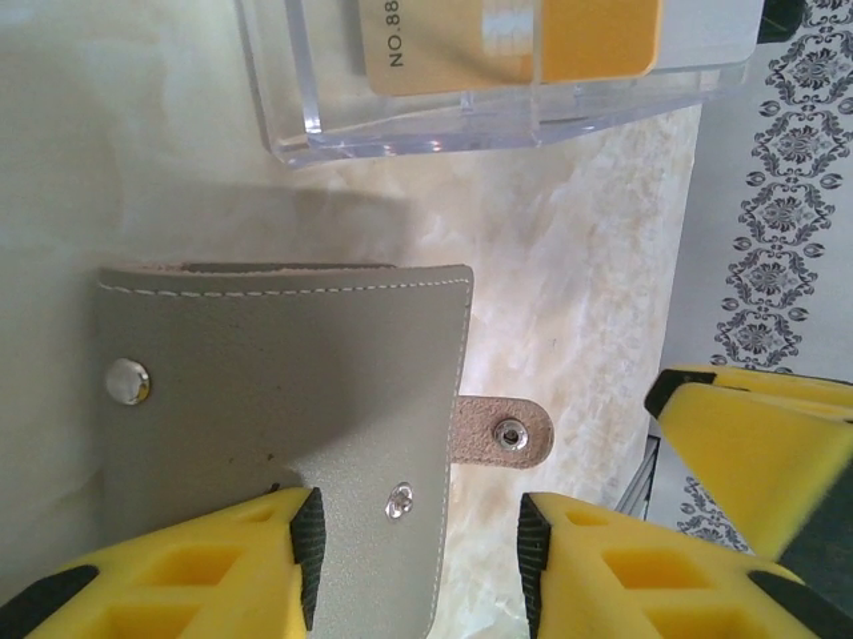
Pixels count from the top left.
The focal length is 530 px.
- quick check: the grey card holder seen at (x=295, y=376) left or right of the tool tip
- left
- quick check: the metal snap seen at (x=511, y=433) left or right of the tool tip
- right
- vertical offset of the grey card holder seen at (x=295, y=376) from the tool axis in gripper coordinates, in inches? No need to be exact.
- up 1 inch
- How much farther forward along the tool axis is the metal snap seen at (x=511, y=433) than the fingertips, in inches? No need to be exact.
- 2 inches
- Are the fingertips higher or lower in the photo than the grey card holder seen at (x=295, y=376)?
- lower
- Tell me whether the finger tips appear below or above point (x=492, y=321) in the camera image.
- below
